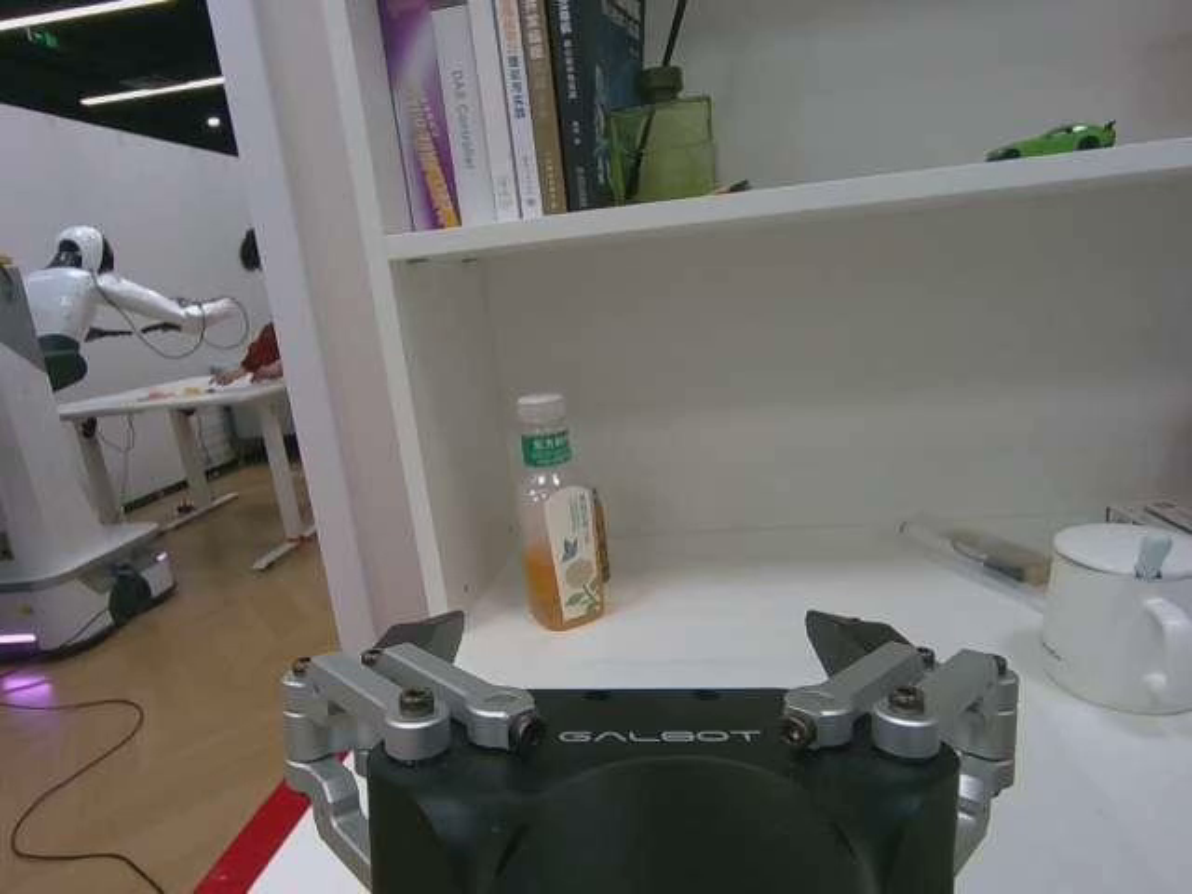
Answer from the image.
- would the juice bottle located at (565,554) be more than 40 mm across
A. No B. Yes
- B.
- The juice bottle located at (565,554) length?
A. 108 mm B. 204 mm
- B.
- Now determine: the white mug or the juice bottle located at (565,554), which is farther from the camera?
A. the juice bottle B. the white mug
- A.
